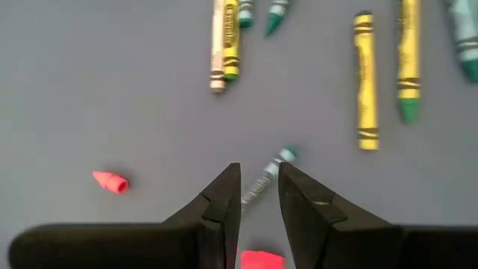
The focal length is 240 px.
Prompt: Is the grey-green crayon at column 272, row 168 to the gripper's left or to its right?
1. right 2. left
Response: 1. right

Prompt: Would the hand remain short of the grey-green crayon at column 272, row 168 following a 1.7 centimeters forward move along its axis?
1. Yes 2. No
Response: 1. Yes

